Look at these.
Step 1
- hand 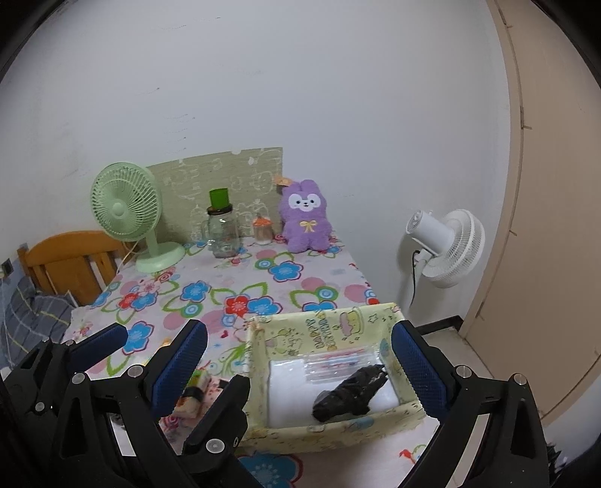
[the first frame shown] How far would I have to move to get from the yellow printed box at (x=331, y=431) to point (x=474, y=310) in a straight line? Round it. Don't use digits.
fifty-three inches
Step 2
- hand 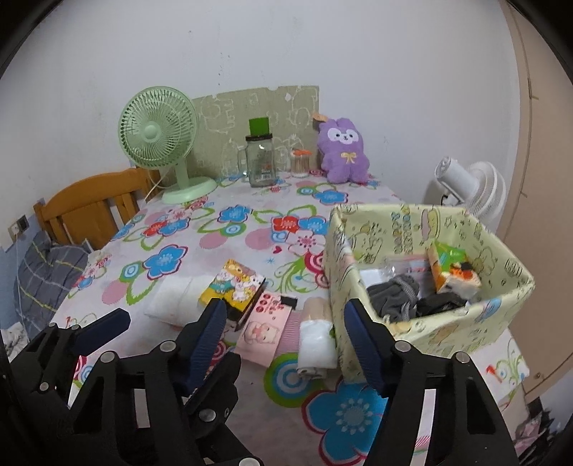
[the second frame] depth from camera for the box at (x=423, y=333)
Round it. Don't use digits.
four inches
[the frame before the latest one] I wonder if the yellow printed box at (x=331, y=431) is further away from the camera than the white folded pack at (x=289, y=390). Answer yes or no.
no
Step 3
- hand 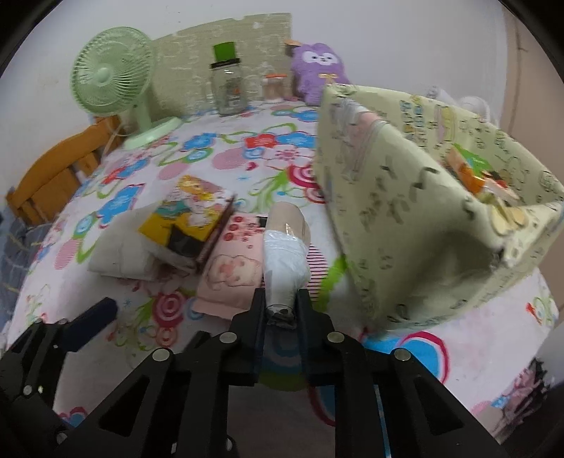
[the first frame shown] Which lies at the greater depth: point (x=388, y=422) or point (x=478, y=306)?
point (x=478, y=306)
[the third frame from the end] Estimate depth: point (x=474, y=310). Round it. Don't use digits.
forty-one inches
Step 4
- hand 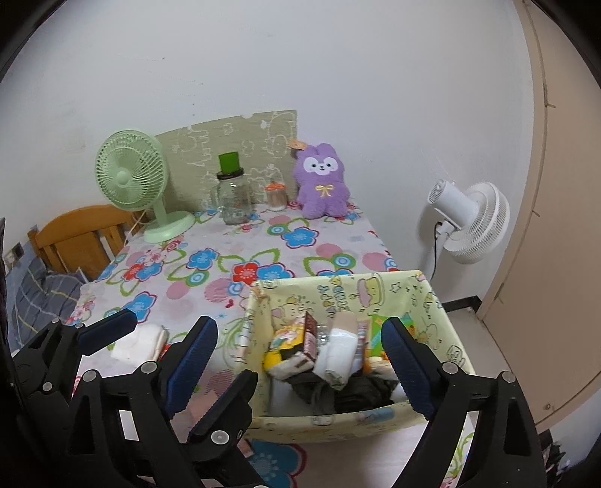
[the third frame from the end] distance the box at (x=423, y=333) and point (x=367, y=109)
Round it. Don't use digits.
twenty-eight inches
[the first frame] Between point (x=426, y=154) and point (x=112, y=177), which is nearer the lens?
point (x=112, y=177)
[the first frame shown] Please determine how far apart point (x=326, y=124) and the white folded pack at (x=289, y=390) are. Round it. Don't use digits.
twenty-seven inches
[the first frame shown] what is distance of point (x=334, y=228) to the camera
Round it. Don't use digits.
thirty-one inches
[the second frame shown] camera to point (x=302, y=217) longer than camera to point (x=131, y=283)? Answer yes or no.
yes
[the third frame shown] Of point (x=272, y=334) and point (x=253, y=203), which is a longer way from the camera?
point (x=253, y=203)
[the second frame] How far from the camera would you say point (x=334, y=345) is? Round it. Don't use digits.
seven inches
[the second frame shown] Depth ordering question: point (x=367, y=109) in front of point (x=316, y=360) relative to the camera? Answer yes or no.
no
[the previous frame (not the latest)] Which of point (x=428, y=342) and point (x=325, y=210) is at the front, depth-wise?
point (x=428, y=342)
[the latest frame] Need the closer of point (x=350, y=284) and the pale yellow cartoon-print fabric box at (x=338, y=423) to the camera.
the pale yellow cartoon-print fabric box at (x=338, y=423)
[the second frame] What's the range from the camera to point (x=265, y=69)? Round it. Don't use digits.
twenty inches
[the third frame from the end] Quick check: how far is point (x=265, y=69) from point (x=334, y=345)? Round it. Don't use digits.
twenty-eight inches
